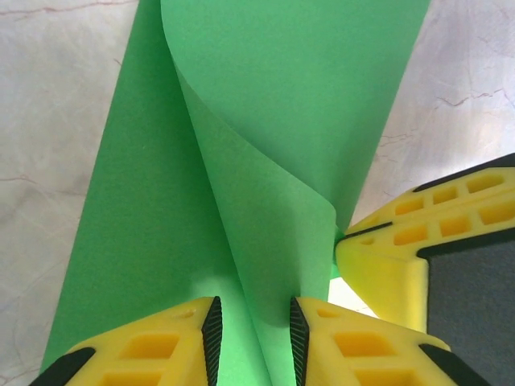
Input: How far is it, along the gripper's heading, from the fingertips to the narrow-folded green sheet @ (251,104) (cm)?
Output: 2.9cm.
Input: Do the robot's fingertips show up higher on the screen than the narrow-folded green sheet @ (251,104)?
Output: No.
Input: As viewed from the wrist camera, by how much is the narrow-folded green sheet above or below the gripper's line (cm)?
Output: 5.5cm up.
